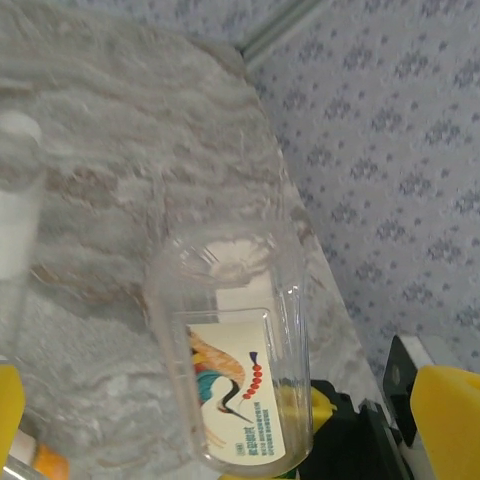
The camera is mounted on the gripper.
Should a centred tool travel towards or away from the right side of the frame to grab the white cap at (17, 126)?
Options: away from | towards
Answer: away from
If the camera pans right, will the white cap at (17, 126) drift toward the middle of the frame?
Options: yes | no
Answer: no
